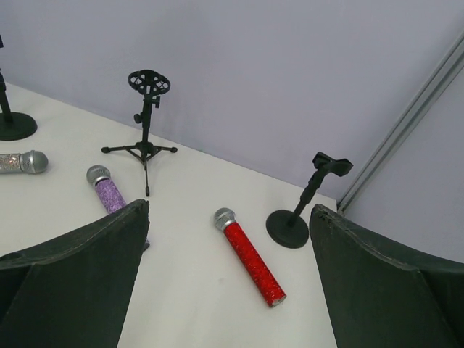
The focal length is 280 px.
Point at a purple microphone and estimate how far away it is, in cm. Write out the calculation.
Pixel: (98, 175)
Endpoints: (97, 192), (114, 183)
Span in pixels = sqrt((114 - 97)^2 + (192 - 183)^2) = 19 px
Physical span ≈ 3.9 cm
Depth = focal length * physical span / span in pixels = 280 * 3.9 / 19 = 57.5 cm
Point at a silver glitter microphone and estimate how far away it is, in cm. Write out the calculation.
Pixel: (32, 162)
Endpoints: (24, 153), (24, 172)
Span in pixels = 172 - 153 = 19 px
Physical span ≈ 4.0 cm
Depth = focal length * physical span / span in pixels = 280 * 4.0 / 19 = 58.9 cm
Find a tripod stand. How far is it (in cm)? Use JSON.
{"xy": [150, 83], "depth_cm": 66.8}
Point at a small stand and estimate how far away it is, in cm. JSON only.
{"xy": [286, 226], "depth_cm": 68.8}
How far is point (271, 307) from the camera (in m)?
0.542
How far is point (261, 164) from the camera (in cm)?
84.7
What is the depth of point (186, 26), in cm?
66.1
